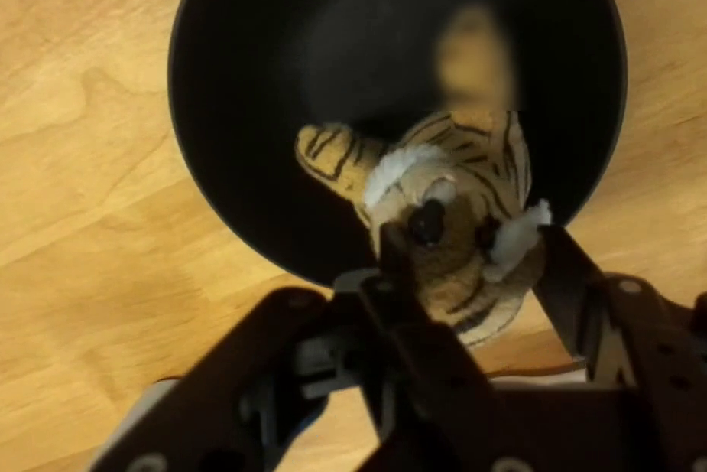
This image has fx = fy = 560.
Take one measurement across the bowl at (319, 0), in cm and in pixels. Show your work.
True span ≈ 16.9 cm
Edge pixels: (170, 103), (624, 103)
Span in the image = 624 - 170 = 454 px
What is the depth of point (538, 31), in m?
0.232
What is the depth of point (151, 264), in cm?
33.5
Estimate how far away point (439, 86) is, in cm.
26.7
